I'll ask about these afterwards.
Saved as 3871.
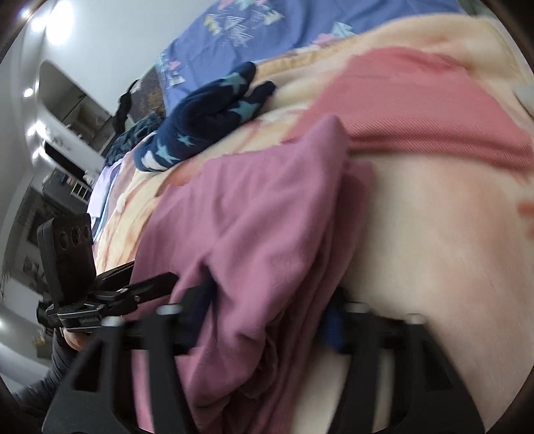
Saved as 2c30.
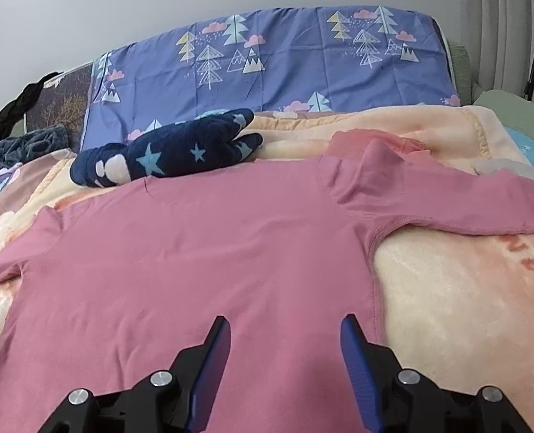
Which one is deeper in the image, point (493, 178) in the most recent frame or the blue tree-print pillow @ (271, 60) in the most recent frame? The blue tree-print pillow @ (271, 60) in the most recent frame.
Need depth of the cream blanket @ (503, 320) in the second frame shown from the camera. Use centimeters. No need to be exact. 16cm.
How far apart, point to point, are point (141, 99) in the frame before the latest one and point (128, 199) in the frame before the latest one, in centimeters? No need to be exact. 105cm.
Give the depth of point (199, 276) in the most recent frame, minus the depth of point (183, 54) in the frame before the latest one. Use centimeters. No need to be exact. -49cm.
